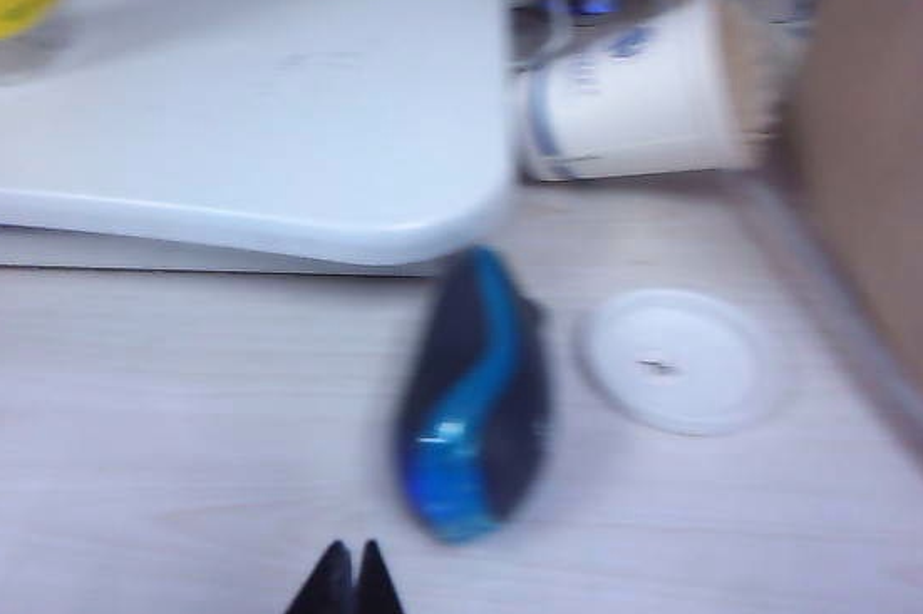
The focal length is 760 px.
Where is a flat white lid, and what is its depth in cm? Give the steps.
Pixel: (685, 362)
Opposite edges: (585, 362), (776, 362)
Size in the image = 776 - 585 = 191 px
True size: about 7.0 cm
Depth = focal length * true size / size in the image = 760 * 7.0 / 191 = 27.9 cm
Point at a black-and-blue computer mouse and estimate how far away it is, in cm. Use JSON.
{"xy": [476, 395], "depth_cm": 20.9}
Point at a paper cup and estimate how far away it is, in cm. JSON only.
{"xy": [645, 94], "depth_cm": 30.8}
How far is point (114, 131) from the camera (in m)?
0.311
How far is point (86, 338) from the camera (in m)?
0.300
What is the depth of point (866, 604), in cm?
21.6
